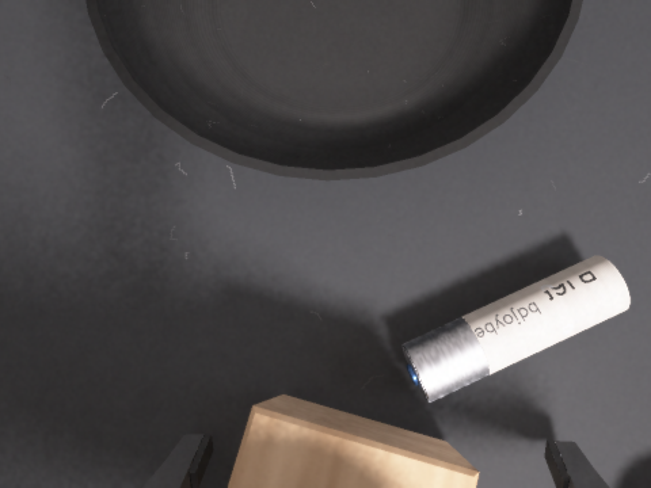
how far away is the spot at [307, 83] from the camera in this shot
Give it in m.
0.190 m
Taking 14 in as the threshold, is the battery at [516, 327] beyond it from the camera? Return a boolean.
False
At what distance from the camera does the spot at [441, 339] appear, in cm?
15.8 cm
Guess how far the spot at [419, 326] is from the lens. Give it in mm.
175 mm
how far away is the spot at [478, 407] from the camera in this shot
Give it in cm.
16.9 cm
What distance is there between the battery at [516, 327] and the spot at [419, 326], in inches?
1.2 in
